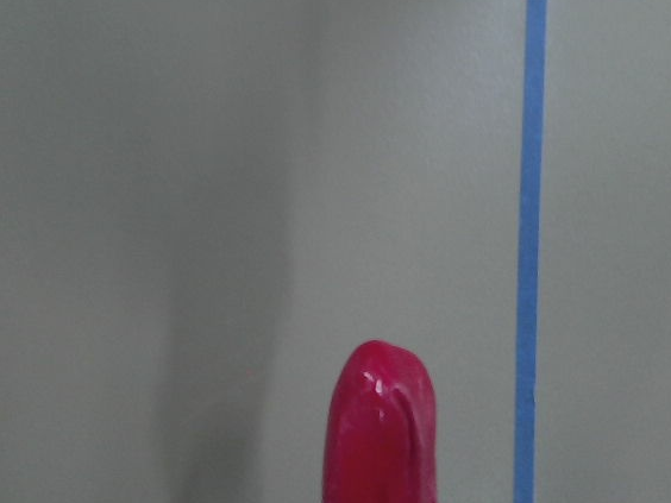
- distance pixel [521, 255] and pixel [104, 331]
In centimeters, please. Return JSON.
- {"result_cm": 19.4}
- distance pixel [376, 332] and pixel [136, 425]
In centimeters, please. Return JSON.
- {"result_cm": 11.4}
- distance pixel [434, 164] and pixel [355, 13]
In centimeters, please. Return JSON.
- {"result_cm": 8.0}
- Could you estimate how far pixel [355, 13] is from the camera, in centimeters? Return JSON.
- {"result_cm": 25.8}
- What's the depth to pixel [521, 255], in centimeters? Return JSON.
- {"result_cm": 26.3}
- How much distance separates the camera from pixel [104, 331], in centimeters? Return JSON.
- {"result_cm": 24.4}
